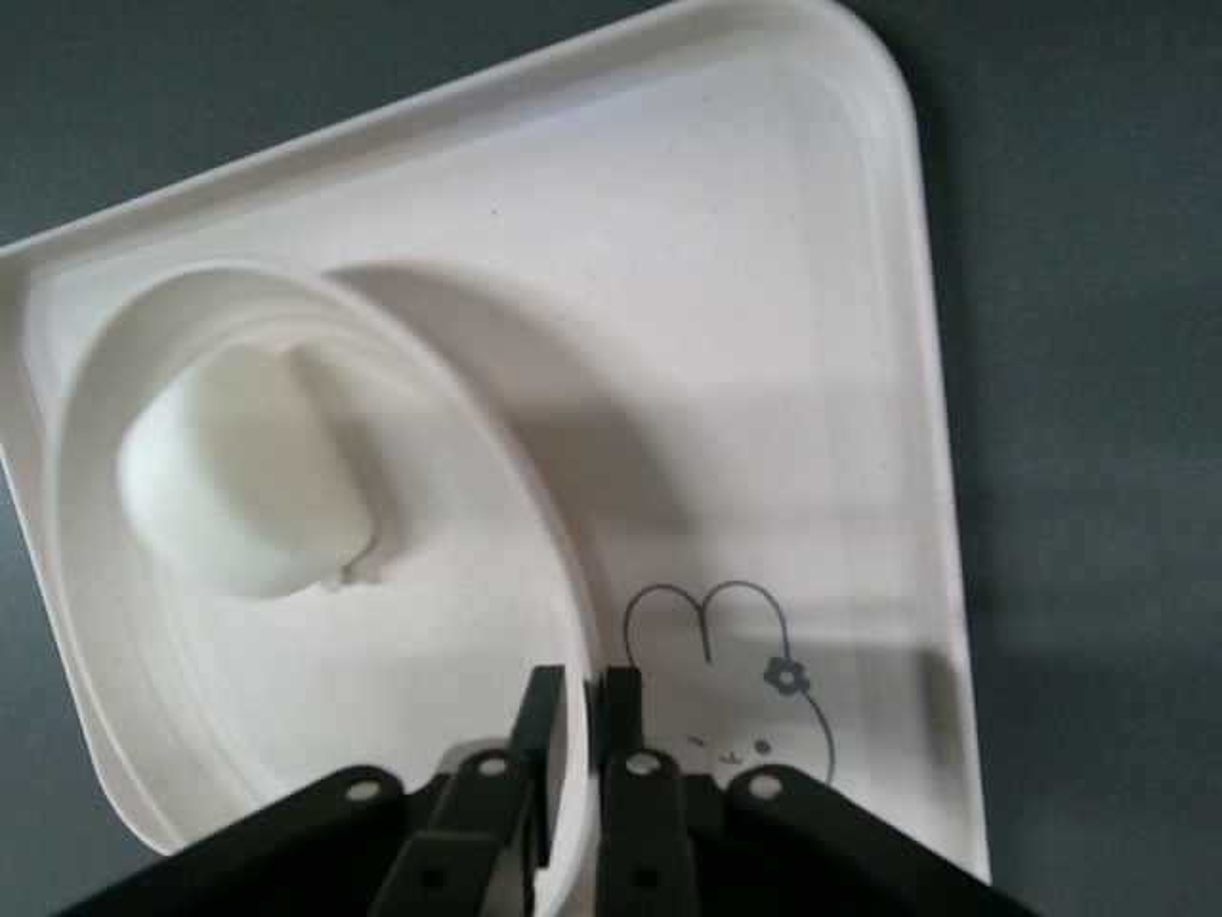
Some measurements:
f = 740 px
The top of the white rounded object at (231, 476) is 2.1in above the table.
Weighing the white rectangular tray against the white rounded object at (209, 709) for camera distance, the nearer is the white rectangular tray.
